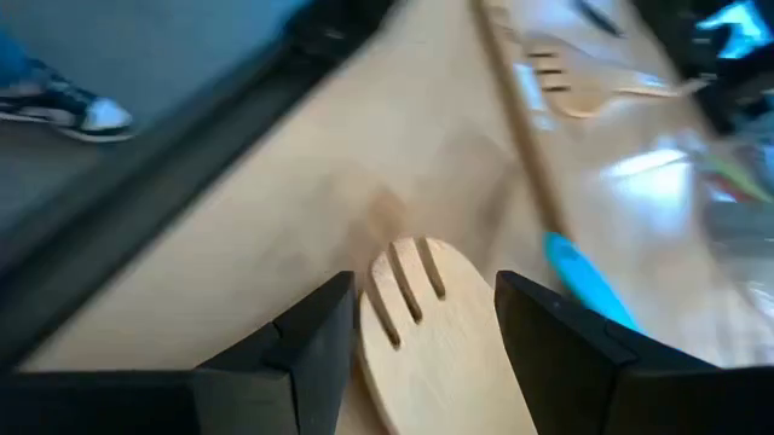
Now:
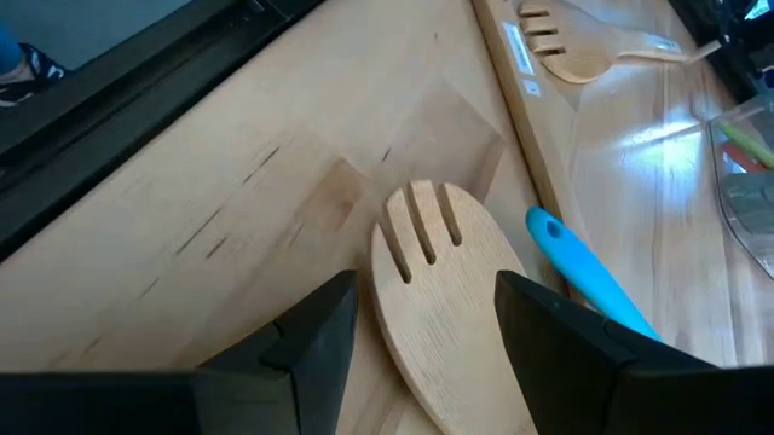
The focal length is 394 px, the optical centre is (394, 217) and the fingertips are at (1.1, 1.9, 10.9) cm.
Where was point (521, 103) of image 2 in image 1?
[533, 136]
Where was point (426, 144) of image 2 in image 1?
[450, 180]
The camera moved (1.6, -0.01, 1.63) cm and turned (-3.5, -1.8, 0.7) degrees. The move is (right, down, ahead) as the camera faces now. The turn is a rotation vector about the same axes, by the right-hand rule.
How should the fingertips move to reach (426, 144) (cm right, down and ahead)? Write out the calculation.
Same point in image 1: (450, 180)
Lens distortion: small
With the camera's turn undone = (450, 180) rotated by (3.5, 1.8, -0.7) degrees = (463, 155)
Disparity in x = 463 - 426 = 37 px
Pixels from centre = 463 - 394 = 69 px
Depth = (focal length * move right - pixels from centre * move ahead) / disparity = (394 * 1.6 - 69 * 1.63) / 37 = (630.4 - 112.47) / 37 = 517.93 / 37 = 14.0 cm
Right of the camera = (x - centre x) * depth / focal length = (426 - 394) * 14.0 / 394 = 1.1 cm
Down from the camera = (y - centre y) * depth / focal length = (144 - 217) * 14.0 / 394 = -2.6 cm
Offset = (right, down, depth) - fingertips = (1.1, -2.6, 14.0) - (1.1, 1.9, 10.9) = (0.0, -4.5, 3.1) cm
Would closing now pinch that exact spot? no
